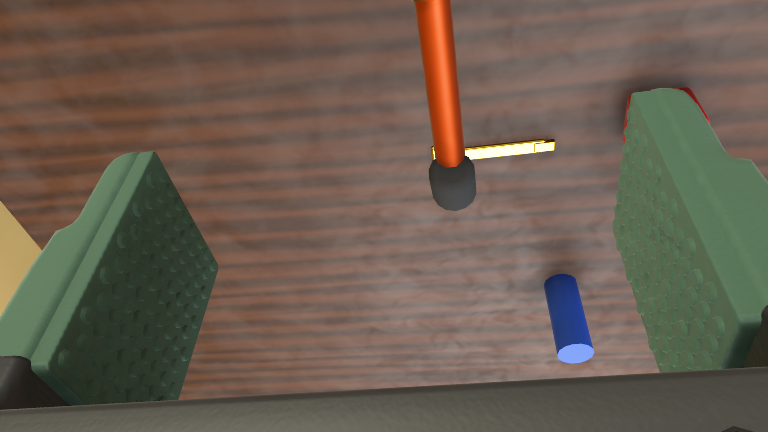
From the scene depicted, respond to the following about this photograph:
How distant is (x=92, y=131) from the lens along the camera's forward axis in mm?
540

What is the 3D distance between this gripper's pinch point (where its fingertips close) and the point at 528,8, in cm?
36.3

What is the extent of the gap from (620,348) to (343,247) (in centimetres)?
38.1

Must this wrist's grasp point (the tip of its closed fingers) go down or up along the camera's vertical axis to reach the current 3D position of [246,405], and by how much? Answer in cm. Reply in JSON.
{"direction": "down", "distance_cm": 2.7}

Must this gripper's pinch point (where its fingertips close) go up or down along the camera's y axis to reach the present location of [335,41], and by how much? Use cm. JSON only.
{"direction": "up", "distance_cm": 13.2}

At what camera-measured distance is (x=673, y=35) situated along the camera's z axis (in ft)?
1.495

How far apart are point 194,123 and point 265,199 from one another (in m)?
0.103

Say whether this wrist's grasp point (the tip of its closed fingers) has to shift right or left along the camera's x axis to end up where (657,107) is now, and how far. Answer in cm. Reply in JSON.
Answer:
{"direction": "right", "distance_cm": 4.6}

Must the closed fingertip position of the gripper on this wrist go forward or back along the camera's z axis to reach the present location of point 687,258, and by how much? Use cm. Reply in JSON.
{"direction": "back", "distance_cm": 4.1}

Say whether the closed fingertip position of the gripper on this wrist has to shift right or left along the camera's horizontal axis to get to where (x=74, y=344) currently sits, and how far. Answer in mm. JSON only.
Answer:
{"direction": "left", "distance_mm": 51}

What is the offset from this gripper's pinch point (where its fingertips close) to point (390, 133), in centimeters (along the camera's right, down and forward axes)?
(0.3, -6.8, 39.8)

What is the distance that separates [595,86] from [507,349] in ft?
1.267

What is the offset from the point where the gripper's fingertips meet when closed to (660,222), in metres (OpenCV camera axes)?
(0.044, 0.006, -0.031)

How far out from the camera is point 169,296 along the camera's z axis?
0.410ft

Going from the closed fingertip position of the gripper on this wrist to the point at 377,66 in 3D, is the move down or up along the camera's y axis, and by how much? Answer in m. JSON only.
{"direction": "up", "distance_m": 0.116}

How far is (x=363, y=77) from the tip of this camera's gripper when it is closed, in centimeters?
37.6

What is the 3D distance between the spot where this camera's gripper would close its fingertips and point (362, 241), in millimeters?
499

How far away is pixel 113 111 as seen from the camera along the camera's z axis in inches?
20.64

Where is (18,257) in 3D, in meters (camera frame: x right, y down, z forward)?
(-0.490, 0.056, 0.801)

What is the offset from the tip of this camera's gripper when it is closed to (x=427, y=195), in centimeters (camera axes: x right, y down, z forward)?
(4.0, -1.5, 44.9)
